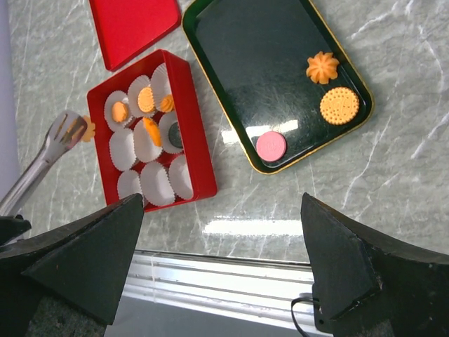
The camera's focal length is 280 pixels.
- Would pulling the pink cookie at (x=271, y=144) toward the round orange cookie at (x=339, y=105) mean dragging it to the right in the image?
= yes
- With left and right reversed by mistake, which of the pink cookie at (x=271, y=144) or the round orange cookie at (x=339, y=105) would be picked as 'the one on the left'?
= the round orange cookie
